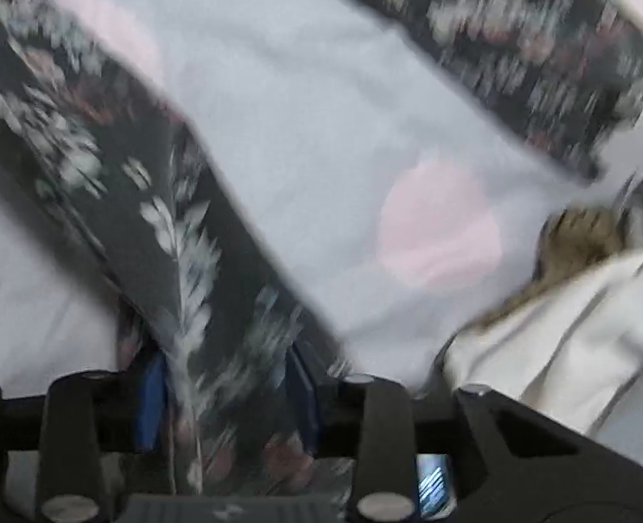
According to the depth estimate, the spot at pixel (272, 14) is 0.247 m from the camera.
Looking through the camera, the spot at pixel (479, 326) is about 0.284 m away.
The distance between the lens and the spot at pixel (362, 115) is 0.265 m.
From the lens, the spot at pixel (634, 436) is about 0.231 m away.
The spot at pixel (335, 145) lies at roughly 0.260 m from the camera.
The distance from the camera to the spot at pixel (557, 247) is 0.290 m.
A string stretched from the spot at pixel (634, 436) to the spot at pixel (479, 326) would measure 0.106 m.
